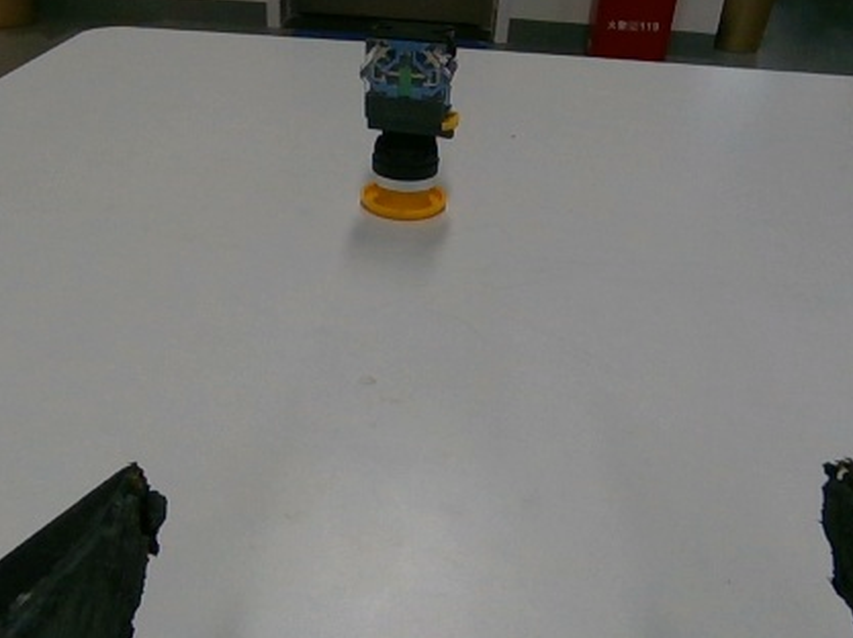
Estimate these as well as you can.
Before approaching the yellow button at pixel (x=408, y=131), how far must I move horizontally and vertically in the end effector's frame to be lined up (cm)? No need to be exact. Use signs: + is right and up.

-1, -3

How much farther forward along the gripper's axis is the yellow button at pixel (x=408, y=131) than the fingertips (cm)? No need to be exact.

26

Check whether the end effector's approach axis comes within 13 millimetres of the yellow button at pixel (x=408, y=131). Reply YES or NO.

NO

